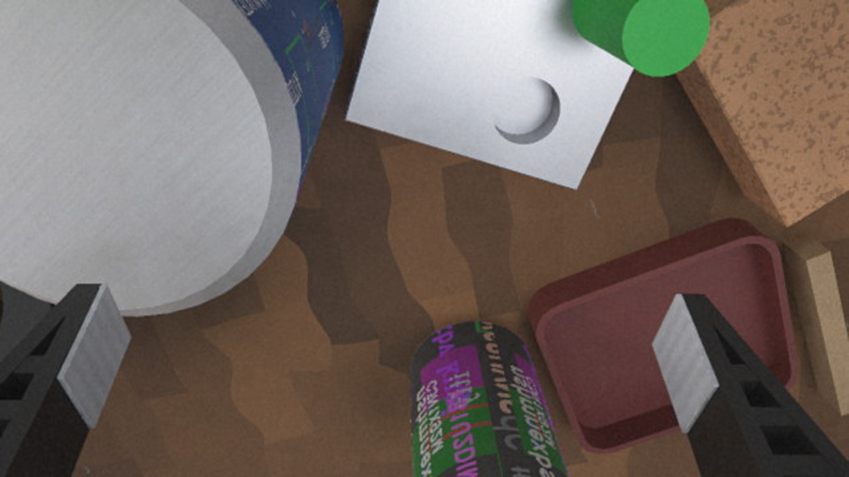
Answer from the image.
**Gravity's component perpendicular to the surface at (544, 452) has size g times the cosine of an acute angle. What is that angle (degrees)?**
~90°

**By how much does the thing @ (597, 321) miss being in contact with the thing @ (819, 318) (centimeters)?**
~0.9 cm

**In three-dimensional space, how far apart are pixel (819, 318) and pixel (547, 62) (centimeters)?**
~16.0 cm

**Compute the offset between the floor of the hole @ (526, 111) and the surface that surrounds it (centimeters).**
~1.1 cm

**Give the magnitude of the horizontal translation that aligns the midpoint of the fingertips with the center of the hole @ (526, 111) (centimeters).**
~4.3 cm

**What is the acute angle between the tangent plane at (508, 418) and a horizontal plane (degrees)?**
~90°

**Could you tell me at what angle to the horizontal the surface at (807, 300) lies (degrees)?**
~90°

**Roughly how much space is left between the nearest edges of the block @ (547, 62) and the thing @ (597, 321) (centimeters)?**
~4.7 cm

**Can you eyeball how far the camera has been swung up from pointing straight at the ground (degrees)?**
~27°

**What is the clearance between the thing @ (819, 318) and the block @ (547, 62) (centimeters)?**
~10.0 cm

